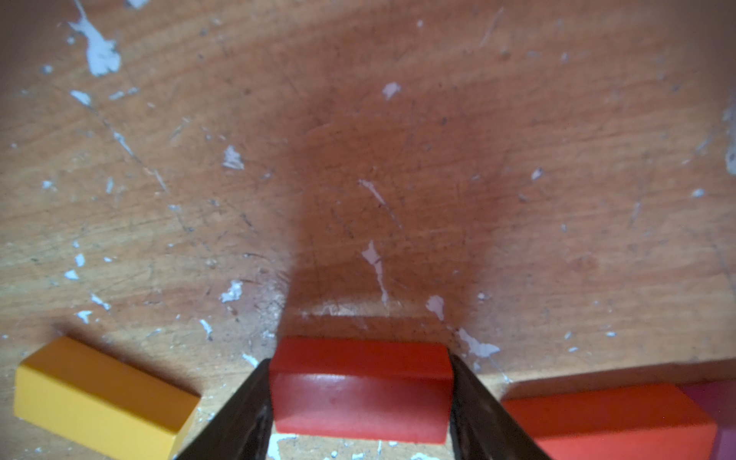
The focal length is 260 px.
(1) Starting from the current fingertip position, how should the arm move in the gripper frame to reach the small orange block at (82, 395) in millimetres? Answer in JSON. Positive means right and up and forward.
Solution: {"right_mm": -103, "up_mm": -7, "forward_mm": -5}
(2) I'd like the distance from the camera to the red block at (349, 388). Give it in millimetres. Answer in JSON.
Solution: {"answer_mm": 83}
(3) teleop check: sideways distance from claw to the red block at (349, 388) in millimetres? Answer in JSON. Count right as positive.
Solution: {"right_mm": -4}
